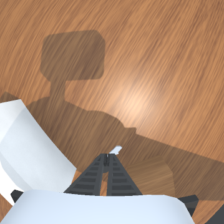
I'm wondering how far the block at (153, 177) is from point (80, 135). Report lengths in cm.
9.1 cm
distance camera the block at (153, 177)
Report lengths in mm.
128 mm
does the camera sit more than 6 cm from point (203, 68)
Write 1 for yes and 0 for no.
1
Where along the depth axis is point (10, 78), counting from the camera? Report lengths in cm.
14.4 cm
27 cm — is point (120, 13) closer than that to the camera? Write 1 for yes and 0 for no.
1
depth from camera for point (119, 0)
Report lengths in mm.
130 mm
